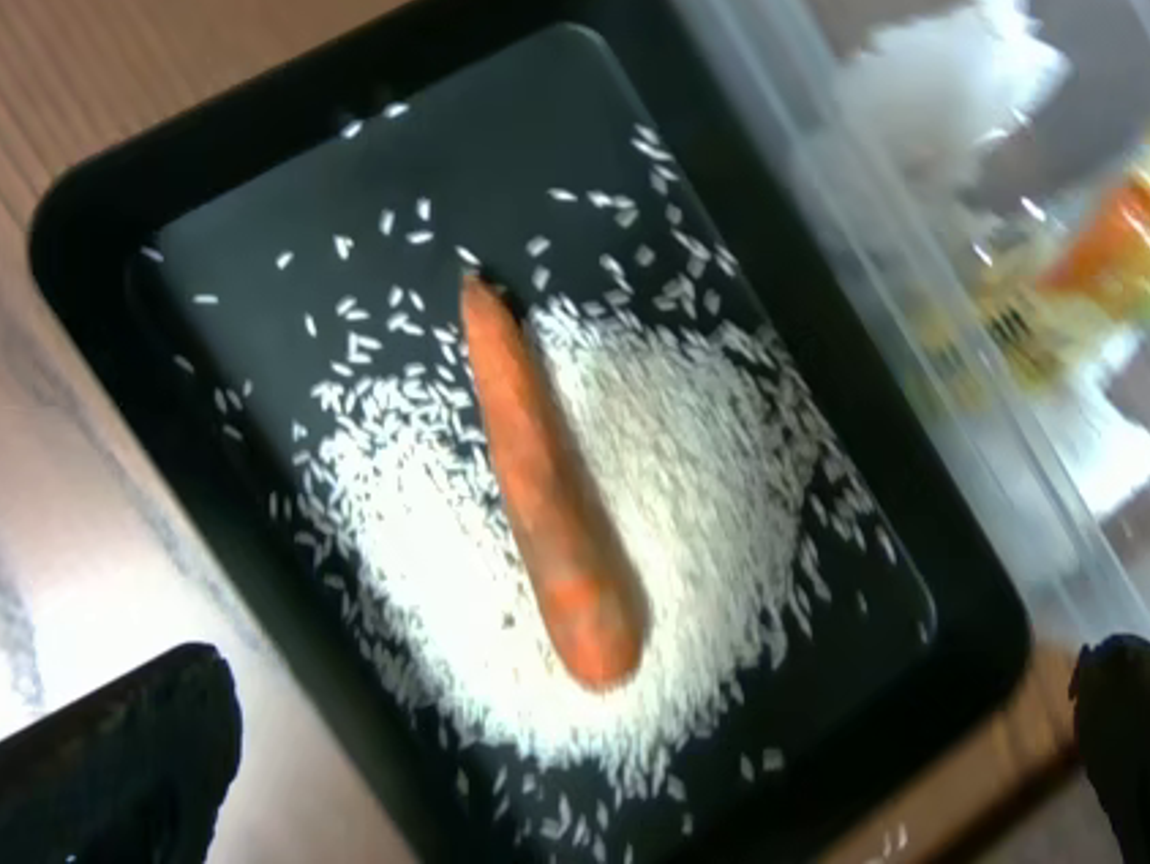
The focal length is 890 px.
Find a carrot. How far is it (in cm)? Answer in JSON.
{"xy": [568, 541], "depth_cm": 26.2}
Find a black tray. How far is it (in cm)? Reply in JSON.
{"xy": [554, 20], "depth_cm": 29.0}
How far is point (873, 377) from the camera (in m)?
0.276
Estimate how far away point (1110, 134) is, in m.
0.303
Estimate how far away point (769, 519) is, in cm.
30.2
